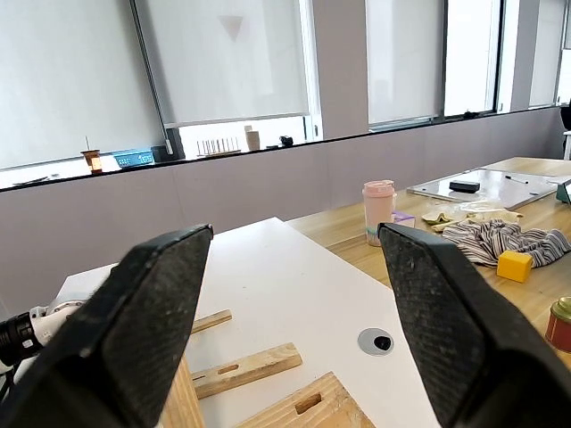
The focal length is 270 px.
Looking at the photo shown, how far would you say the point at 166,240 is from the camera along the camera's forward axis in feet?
0.246

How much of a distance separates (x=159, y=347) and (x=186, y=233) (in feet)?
0.105

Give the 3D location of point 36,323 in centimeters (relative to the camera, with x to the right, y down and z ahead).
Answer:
(-34.4, 13.5, 36.3)

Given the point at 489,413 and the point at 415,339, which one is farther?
the point at 415,339

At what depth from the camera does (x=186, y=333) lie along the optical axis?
80 mm

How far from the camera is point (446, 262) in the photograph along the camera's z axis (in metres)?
0.064

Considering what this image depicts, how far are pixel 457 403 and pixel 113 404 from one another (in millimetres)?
75

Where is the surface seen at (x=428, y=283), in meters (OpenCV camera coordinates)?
(0.034, 0.015, 0.067)

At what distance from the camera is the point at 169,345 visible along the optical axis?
7.1cm

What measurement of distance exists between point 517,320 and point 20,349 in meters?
0.520

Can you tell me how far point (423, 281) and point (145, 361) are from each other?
0.230 ft

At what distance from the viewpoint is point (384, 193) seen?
2.422ft

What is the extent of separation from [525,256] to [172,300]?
70.4cm

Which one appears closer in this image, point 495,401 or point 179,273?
point 495,401

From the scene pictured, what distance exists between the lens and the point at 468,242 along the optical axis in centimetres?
66.4

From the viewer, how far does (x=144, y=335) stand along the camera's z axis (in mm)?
62

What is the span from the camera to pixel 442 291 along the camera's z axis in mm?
61

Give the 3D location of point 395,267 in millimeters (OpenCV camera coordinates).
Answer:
(34, 14, 88)

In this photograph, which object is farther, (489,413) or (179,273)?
(179,273)

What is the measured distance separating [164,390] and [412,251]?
0.076 m

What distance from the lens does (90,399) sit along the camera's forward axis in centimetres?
5.4
